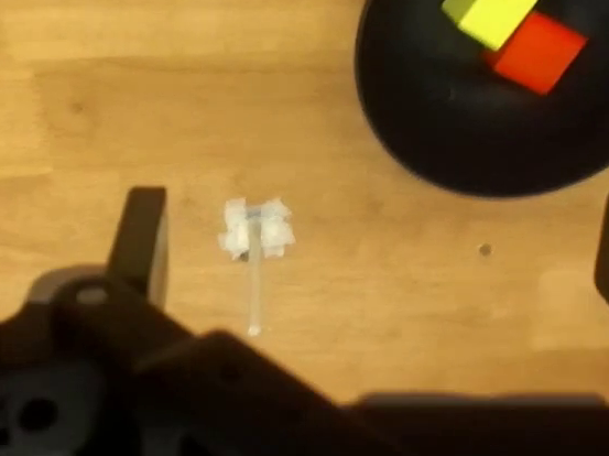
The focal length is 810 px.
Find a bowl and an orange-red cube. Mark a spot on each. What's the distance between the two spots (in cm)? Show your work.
Bowl: pixel (457, 130), depth ≈ 47.2 cm
Orange-red cube: pixel (540, 53), depth ≈ 43.9 cm
Difference across the image ≈ 5.5 cm
Depth difference = 47.2 − 43.9 = 3.3 cm
Straight-line distance = √(difference across the image² + depth difference²) = √(5.5² + 3.3²) = 6.4 cm
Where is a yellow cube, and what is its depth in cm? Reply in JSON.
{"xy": [495, 8], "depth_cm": 42.8}
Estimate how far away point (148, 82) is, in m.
0.490
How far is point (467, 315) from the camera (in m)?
0.561
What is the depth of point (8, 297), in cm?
56.4
